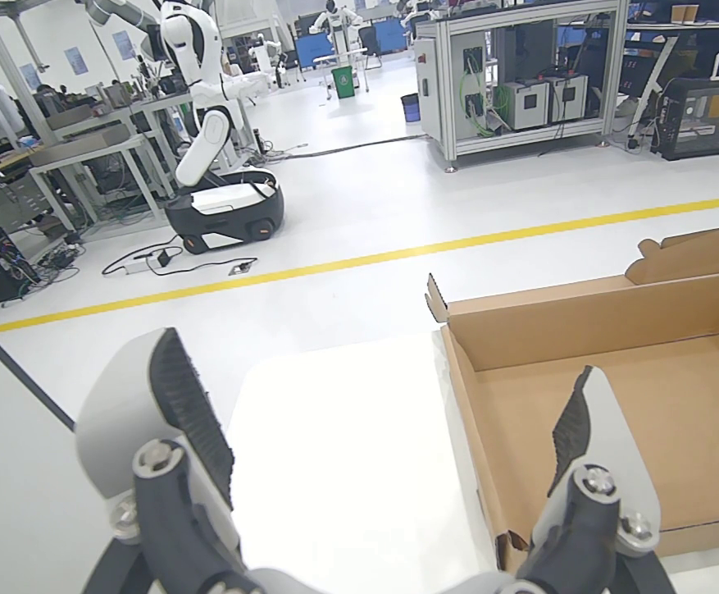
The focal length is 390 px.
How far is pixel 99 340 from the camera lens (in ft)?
6.48

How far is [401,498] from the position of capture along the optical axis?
30.9 centimetres

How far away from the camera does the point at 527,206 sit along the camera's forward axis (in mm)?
2280

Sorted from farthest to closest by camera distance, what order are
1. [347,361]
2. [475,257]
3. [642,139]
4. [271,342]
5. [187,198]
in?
1. [642,139]
2. [187,198]
3. [475,257]
4. [271,342]
5. [347,361]

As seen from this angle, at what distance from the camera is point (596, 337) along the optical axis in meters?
0.39

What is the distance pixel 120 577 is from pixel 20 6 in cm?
507.8

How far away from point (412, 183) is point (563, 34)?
6.188 feet

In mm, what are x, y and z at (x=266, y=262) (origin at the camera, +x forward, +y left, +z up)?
(2322, 535, 196)

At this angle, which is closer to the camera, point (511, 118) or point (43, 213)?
point (511, 118)

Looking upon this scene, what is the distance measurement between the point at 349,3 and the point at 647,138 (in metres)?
4.58

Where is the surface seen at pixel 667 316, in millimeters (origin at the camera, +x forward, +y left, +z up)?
(375, -311, -17)

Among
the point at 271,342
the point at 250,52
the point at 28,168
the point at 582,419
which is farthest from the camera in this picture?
the point at 250,52

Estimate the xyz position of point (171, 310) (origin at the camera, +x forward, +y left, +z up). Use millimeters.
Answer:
(2086, 982, -71)

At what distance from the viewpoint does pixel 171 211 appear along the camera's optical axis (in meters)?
2.43

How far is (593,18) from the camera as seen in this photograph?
8.984 ft

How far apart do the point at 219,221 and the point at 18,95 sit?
234.6 cm

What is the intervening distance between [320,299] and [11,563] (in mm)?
1544

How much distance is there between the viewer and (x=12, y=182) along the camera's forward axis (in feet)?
10.59

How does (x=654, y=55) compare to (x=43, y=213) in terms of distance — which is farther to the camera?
(x=43, y=213)

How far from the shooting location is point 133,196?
3.73 meters

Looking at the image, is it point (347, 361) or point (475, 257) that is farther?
point (475, 257)

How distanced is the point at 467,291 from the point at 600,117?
207.6cm

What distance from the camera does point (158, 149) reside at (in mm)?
3411
